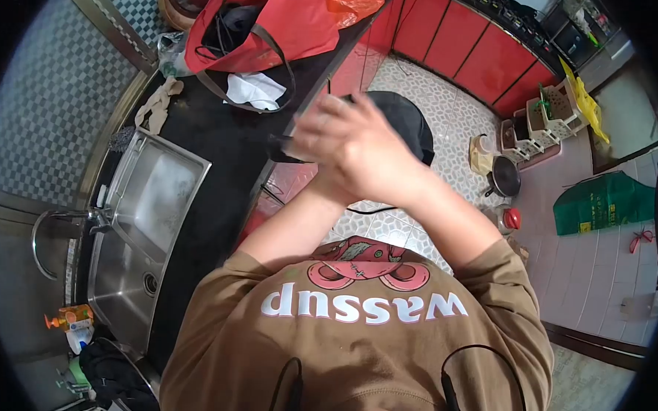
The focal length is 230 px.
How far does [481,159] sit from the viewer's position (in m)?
1.308

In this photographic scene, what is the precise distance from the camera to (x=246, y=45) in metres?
0.356

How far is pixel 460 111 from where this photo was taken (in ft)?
4.590

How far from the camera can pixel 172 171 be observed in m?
0.643

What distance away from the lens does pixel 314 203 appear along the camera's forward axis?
29.8 centimetres

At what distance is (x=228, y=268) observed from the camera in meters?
0.283

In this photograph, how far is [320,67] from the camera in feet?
1.856

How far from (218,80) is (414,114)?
1.824ft

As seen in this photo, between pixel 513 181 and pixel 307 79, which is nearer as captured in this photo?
pixel 307 79

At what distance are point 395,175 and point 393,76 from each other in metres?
1.592

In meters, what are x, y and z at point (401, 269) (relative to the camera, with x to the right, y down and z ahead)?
(0.083, 0.072, 0.243)

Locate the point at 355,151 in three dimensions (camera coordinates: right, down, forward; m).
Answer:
(0.025, -0.052, 0.212)

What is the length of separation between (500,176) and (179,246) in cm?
184.6

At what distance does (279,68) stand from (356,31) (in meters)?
0.313

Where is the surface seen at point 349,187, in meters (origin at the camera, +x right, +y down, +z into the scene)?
(0.022, -0.019, 0.241)

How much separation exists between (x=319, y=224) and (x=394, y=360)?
0.648ft

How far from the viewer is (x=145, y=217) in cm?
59.4

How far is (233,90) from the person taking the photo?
1.784ft

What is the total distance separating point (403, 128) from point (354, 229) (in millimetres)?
1118
